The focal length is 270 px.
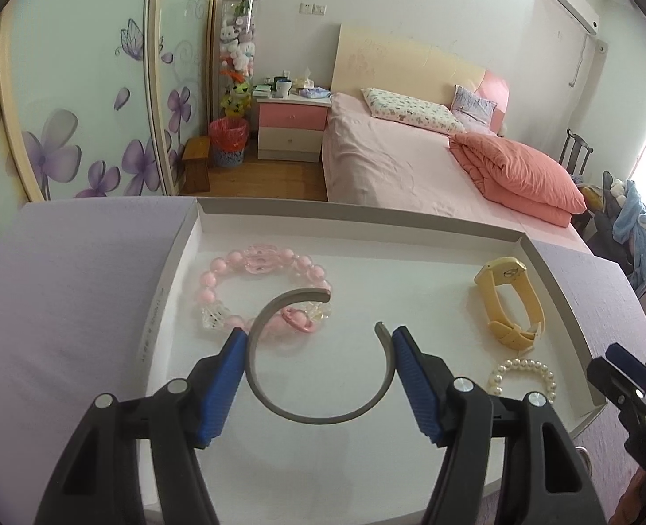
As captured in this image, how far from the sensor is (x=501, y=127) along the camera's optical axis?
1793 millimetres

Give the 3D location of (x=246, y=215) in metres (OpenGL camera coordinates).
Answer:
(-0.060, 0.037, -0.203)

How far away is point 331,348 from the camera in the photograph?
0.160 meters

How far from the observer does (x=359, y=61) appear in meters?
1.496

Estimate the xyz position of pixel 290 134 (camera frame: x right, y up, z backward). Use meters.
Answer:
(-0.208, 0.837, -1.632)

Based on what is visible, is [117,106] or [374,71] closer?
[117,106]

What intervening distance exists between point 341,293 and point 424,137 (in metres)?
1.493

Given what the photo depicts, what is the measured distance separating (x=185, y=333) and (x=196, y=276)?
4.2 cm

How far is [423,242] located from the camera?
23.2 centimetres

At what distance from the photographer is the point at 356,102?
157.6cm

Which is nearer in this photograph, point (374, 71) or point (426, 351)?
point (426, 351)

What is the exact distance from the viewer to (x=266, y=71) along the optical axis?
155.8 cm

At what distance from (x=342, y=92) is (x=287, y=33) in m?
0.606

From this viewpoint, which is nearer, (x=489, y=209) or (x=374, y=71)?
(x=489, y=209)

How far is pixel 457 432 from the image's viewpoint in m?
0.053

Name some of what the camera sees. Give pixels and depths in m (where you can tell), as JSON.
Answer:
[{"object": "shallow white tray", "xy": [366, 228], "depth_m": 0.222}, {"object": "pink bead bracelet", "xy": [251, 286]}, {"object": "grey open metal cuff", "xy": [321, 375], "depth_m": 0.148}]

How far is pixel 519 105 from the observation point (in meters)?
1.678

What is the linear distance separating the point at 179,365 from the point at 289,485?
91mm
